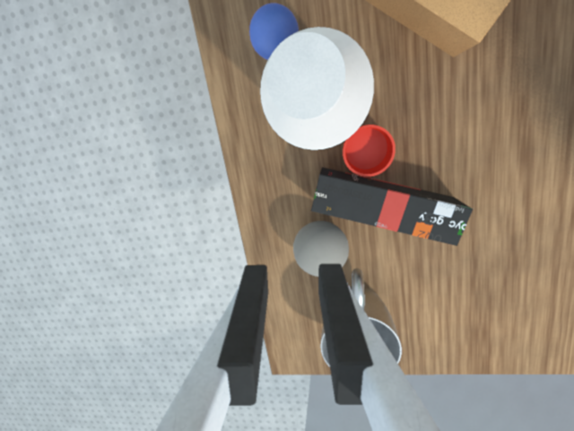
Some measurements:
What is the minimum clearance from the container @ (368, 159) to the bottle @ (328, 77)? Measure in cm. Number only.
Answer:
0.5
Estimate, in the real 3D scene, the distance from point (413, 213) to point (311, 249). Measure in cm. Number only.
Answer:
9.6
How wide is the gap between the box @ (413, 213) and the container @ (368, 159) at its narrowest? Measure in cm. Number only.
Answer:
0.5
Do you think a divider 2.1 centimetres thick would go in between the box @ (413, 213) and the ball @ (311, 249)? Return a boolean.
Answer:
False
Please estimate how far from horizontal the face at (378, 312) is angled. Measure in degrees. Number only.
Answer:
88
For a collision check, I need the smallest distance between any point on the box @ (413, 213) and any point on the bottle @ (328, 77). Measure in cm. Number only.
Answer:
2.9
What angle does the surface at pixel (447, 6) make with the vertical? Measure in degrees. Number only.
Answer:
90
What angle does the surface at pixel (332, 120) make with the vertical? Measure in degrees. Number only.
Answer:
26
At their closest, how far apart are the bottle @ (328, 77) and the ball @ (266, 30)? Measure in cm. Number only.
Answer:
2.0
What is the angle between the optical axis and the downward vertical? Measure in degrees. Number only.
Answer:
20
